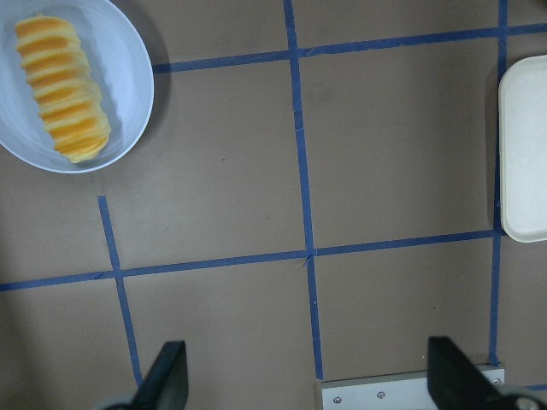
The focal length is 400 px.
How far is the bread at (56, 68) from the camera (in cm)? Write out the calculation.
Real span ~ 15.0 cm
Opposite edges: (37, 16), (90, 158)
Span in pixels = sqrt((90 - 37)**2 + (158 - 16)**2) = 152 px
Depth = focal length * real span / span in pixels = 400 * 15.0 / 152 = 39.5 cm
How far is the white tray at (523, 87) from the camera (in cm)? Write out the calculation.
Real span ~ 21.7 cm
Opposite edges: (523, 60), (523, 241)
Span in pixels = 241 - 60 = 181 px
Depth = focal length * real span / span in pixels = 400 * 21.7 / 181 = 48.0 cm
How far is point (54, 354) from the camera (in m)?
0.53
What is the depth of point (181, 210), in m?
0.49
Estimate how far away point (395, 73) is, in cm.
45.5
